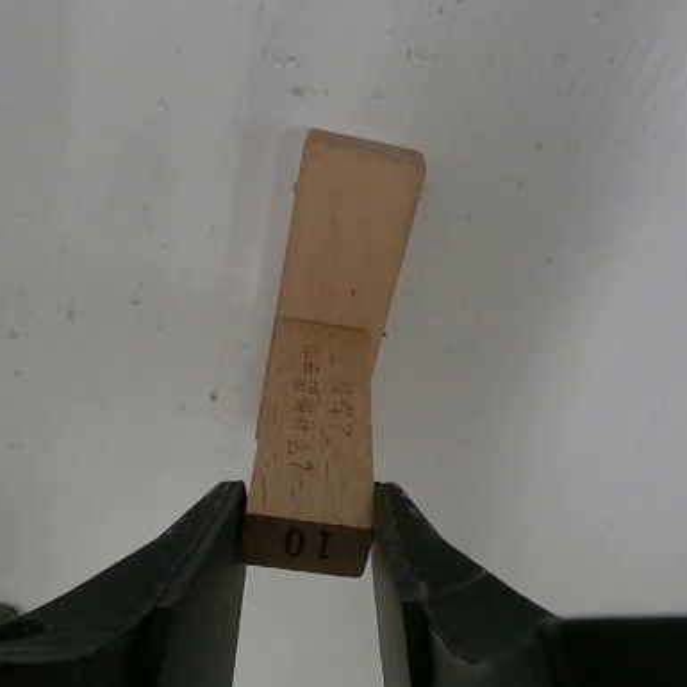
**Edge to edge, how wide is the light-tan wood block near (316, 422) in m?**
0.023 meters

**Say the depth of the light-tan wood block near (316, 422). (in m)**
0.150 meters

